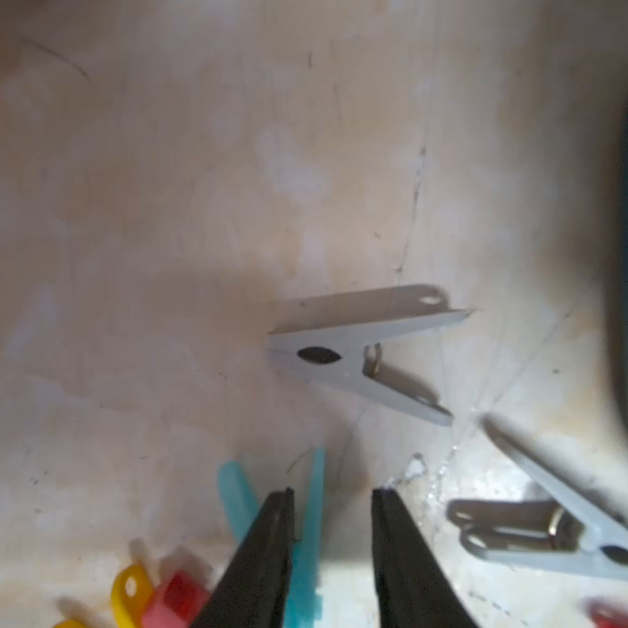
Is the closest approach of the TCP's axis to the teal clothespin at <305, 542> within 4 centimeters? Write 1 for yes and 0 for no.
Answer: 1
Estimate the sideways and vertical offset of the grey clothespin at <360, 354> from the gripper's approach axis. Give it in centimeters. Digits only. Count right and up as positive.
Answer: 0.9, 3.5
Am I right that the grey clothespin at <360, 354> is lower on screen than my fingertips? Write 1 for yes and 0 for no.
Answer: 0
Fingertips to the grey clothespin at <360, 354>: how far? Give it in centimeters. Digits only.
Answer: 4.0
